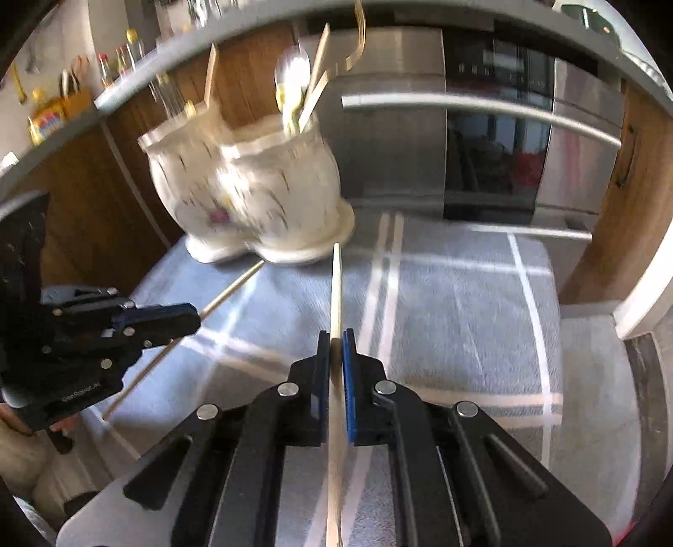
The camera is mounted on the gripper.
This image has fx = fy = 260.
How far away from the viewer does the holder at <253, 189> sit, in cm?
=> 16.9 cm
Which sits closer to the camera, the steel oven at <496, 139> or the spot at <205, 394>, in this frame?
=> the spot at <205, 394>
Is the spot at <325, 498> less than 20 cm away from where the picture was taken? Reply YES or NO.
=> YES
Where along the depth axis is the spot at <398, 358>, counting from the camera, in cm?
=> 16.2 cm
